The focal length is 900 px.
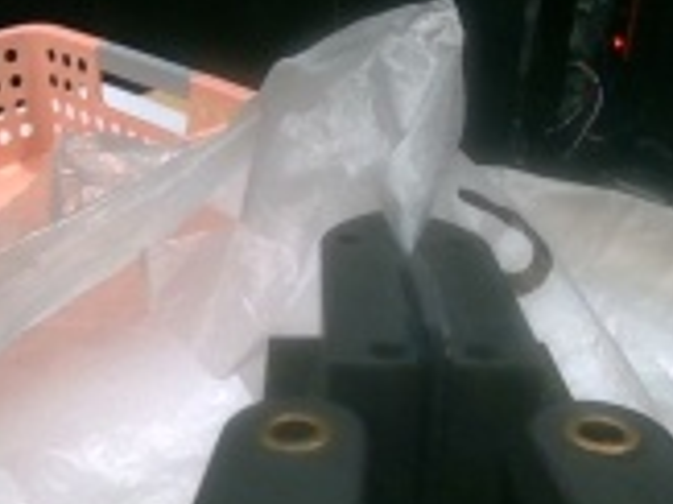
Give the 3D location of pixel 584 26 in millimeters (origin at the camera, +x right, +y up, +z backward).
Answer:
(523, 476, -1912)

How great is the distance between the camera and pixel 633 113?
6.519 ft

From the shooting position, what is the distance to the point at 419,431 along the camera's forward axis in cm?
8.4

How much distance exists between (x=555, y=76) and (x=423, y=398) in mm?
1880

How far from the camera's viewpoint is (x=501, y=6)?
161.9 cm

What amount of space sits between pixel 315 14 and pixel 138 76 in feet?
3.517

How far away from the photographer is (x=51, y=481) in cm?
31.8

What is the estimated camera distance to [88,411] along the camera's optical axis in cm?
34.8

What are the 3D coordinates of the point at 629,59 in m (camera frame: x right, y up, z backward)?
(0.636, 0.417, -1.963)

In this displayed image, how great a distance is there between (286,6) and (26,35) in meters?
1.028

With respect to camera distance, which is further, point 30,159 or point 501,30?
point 501,30

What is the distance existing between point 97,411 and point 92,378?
0.062ft

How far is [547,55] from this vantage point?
1.853 metres

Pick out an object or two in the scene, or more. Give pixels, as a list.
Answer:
- clear plastic bag (319,150)

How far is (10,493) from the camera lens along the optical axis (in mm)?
312

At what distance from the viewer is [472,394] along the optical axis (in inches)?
3.15

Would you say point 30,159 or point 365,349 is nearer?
point 365,349
